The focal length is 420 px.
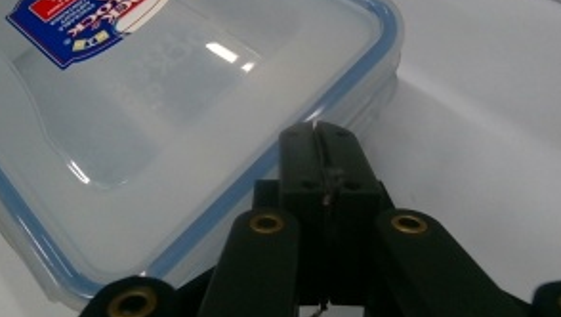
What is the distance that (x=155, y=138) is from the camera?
17.5cm

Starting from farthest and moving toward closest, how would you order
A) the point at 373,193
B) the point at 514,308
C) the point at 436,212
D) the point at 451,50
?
1. the point at 451,50
2. the point at 436,212
3. the point at 373,193
4. the point at 514,308

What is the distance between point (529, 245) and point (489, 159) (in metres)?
0.036

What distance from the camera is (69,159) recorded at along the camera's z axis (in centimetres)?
17.3

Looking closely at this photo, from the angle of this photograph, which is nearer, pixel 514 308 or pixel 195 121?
pixel 514 308

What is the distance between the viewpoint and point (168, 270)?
123mm

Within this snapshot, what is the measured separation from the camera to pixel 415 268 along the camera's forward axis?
0.063 m

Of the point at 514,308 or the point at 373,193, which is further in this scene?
the point at 373,193

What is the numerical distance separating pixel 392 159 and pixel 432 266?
118 millimetres

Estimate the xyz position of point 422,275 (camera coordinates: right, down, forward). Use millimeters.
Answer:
(21, 17, 62)

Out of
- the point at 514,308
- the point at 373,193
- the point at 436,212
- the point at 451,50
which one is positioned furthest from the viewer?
the point at 451,50

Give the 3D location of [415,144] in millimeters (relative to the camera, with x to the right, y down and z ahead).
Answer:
(58, -6, 180)

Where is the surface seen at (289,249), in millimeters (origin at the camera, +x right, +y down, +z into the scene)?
(1, 14, 67)

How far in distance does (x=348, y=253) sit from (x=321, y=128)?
37mm

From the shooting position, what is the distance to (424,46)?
8.01 inches

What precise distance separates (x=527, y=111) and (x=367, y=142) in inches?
2.77

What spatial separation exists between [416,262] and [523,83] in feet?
0.524

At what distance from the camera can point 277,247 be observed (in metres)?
0.068

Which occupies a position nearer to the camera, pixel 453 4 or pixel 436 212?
pixel 436 212

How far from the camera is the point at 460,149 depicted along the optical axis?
176mm

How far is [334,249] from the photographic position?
80 mm

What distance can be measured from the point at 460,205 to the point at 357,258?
10.2cm

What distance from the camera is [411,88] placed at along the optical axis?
19.3 centimetres
